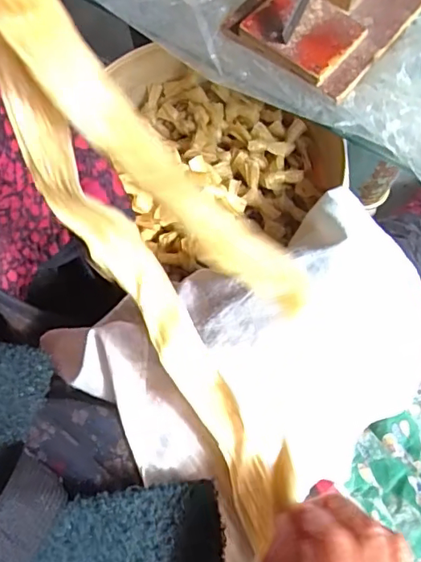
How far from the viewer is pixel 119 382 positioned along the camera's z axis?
0.346 meters

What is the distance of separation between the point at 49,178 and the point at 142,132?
0.188ft

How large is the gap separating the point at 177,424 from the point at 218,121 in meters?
0.394

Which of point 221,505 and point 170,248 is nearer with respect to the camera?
point 221,505

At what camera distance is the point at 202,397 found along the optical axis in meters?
0.311

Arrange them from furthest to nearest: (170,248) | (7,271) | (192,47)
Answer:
(170,248)
(7,271)
(192,47)

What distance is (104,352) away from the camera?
1.181ft

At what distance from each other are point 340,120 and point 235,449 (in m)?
0.250

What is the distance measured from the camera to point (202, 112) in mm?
602

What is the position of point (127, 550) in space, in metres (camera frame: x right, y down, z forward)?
(-0.042, 0.133, 0.284)

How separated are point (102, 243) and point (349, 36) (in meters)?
0.261

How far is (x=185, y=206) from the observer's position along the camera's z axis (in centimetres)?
23.3

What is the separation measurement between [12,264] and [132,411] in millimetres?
209

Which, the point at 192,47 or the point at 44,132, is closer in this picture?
the point at 44,132

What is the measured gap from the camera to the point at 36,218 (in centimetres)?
45.8

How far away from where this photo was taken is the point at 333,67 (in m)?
0.388

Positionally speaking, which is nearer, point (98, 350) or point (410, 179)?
point (98, 350)

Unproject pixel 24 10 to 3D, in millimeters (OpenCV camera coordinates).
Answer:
(-68, -99, 181)

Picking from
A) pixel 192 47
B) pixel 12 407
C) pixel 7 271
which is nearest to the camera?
pixel 12 407

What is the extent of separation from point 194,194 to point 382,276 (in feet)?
0.948

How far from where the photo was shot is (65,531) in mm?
275

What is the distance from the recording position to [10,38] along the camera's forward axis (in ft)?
0.621

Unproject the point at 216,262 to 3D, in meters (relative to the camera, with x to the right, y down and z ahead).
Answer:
(0.003, -0.010, 0.261)
